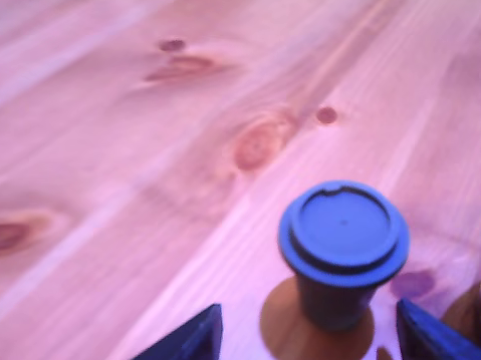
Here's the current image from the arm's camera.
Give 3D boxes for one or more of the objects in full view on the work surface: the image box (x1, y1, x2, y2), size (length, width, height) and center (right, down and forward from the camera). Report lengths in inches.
1. small cup with blue lid: [278, 181, 410, 331]; [1.3, 1.3, 1.7]; [1.1, 1.1, 5.2] in

